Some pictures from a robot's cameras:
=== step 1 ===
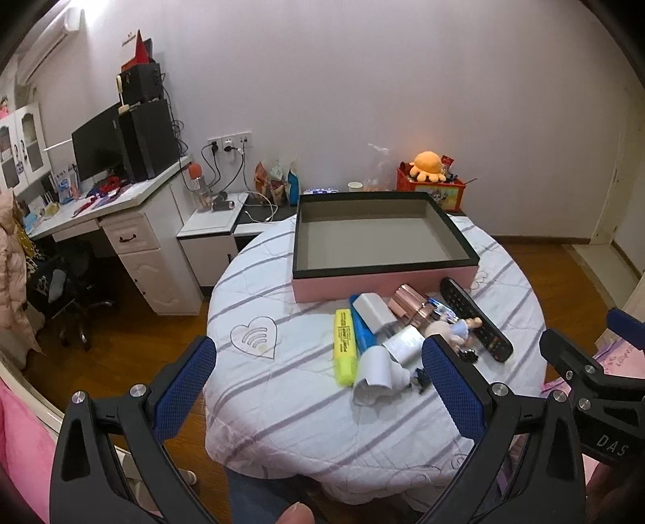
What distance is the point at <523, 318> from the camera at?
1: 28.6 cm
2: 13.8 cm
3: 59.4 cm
1
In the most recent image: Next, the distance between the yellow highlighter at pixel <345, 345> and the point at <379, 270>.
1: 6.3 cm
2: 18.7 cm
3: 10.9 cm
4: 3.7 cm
3
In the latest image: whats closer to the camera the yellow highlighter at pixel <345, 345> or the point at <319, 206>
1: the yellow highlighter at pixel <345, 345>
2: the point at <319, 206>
1
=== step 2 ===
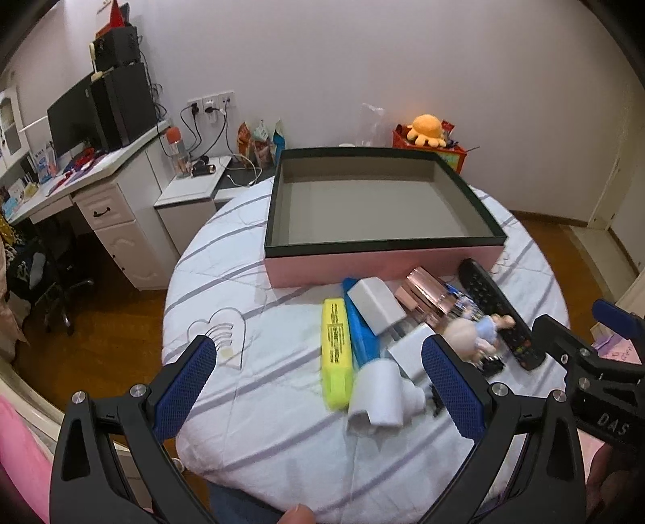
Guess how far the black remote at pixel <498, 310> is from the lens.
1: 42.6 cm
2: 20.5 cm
2
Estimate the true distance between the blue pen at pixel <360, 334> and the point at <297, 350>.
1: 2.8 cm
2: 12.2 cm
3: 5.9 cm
3
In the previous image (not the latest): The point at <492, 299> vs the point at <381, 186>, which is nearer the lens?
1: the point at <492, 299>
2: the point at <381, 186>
1
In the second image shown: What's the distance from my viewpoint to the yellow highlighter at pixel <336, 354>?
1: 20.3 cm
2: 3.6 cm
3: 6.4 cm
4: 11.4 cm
1
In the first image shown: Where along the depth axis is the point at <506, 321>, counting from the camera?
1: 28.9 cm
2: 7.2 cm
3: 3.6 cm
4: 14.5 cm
1
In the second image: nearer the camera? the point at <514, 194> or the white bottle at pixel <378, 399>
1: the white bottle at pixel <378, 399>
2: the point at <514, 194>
1
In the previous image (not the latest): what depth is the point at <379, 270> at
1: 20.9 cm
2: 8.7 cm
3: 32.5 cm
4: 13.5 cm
3
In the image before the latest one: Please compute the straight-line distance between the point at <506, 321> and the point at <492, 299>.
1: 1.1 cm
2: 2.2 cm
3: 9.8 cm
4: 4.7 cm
4
